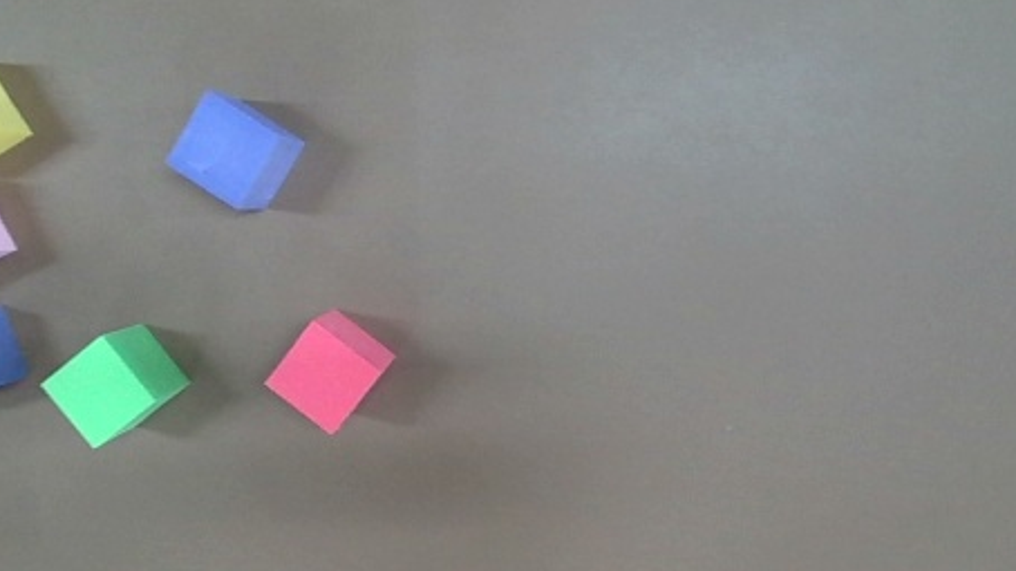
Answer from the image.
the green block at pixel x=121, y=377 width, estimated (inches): 3.3
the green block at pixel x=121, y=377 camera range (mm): 614
